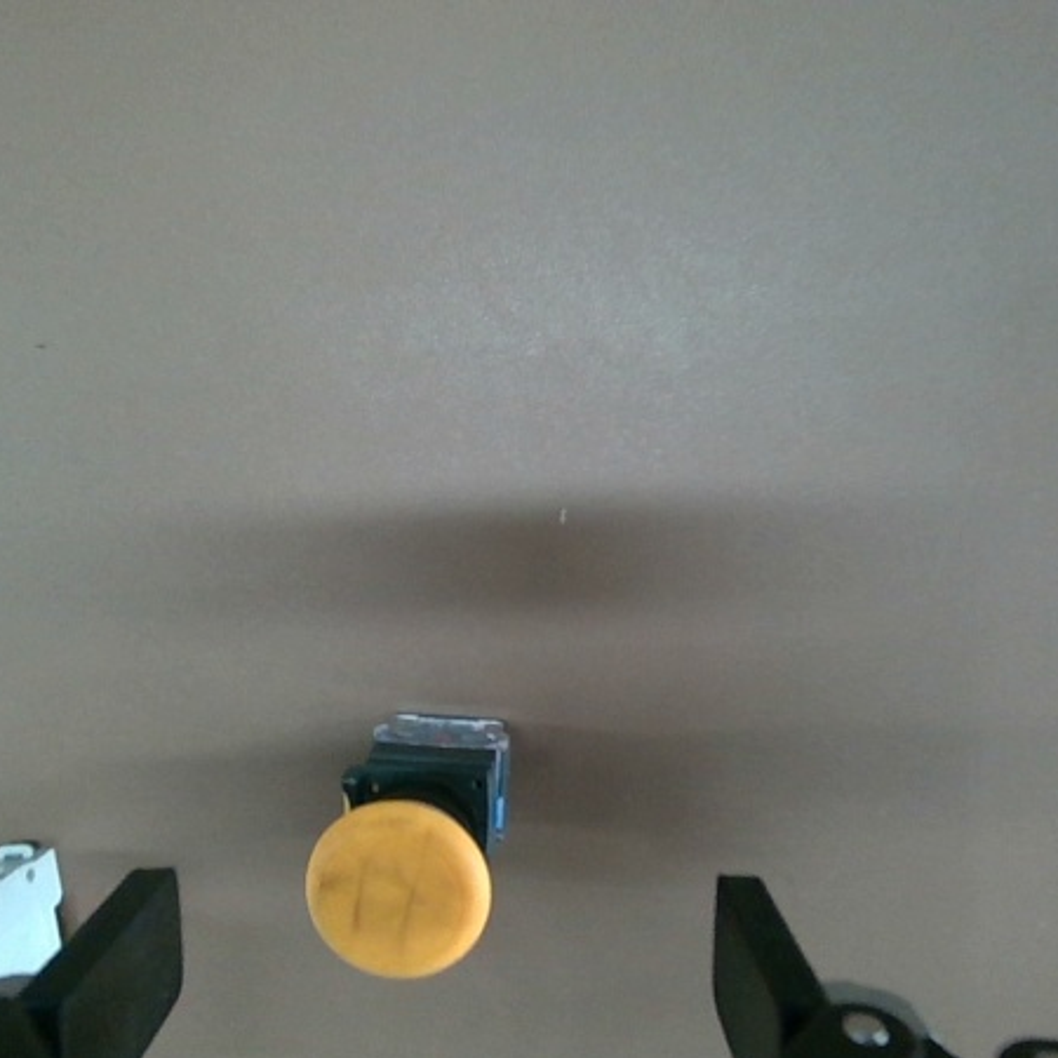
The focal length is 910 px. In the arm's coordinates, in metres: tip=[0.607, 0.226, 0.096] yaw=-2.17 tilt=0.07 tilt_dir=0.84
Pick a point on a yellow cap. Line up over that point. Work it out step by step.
Yellow cap: at (398, 875)
Spot straight below the gripper: (472, 838)
Offset right in the picture ≈ -0.015 m
Offset up in the picture ≈ -0.007 m
Picture right, in the arm's axes = (cos(yaw), sin(yaw)) = (cos(-2.17), sin(-2.17)) = (-0.564, -0.826)
Picture up, in the arm's axes = (-sin(yaw), cos(yaw)) = (0.826, -0.564)
Move = offset right * picture right + offset up * picture up = -0.015 * (-0.564, -0.826) + (-0.007) * (0.826, -0.564) = (0.003, 0.016) m
Target = tip + move = (0.607, 0.226) + (0.003, 0.016) = (0.610, 0.242) m
Distance to move = sqrt(0.003^2 + 0.016^2) = 0.016 m
Lined up before the move (within 0.02 m)? 0.016 < 0.02, so yes
